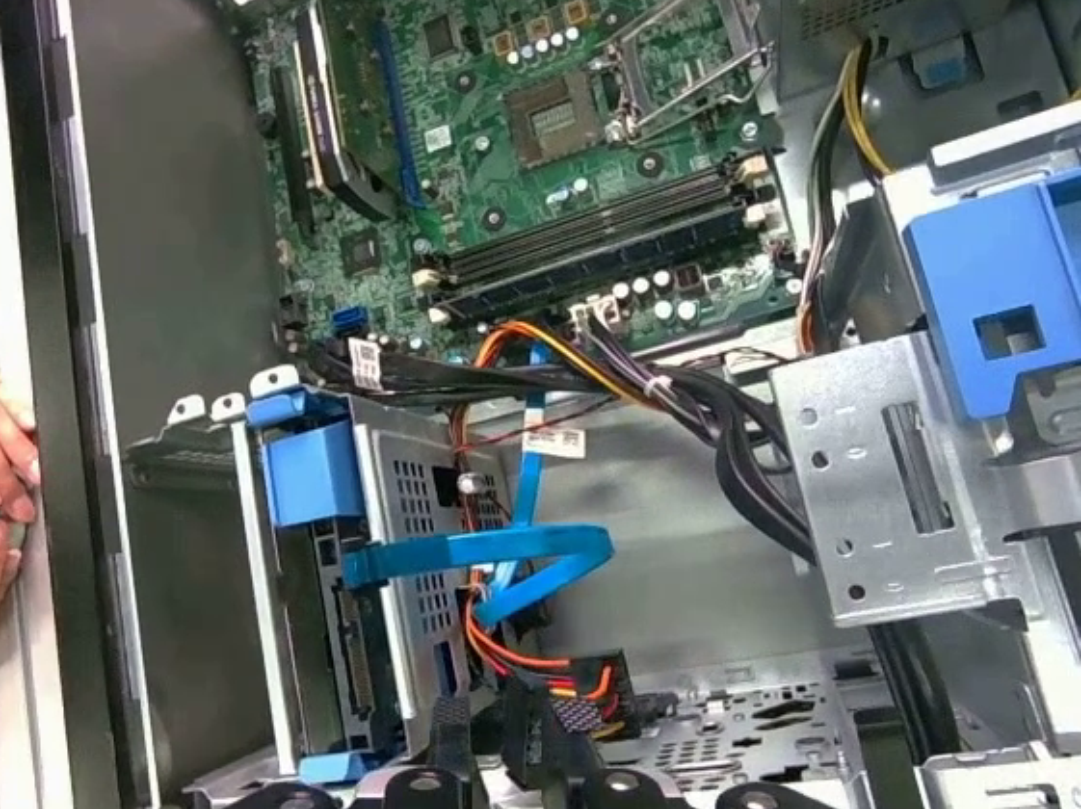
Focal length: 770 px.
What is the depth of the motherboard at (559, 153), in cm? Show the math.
Actual span ≈ 25.6 cm
Edges: (270, 171), (770, 140)
Apparent span = √((770 - 270)² + (171 - 140)²) = 501 px
Depth = focal length × actual span / apparent span = 770 × 25.6 / 501 = 39.3 cm
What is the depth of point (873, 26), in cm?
29.5
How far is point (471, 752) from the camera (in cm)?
13.1
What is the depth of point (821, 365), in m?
0.17
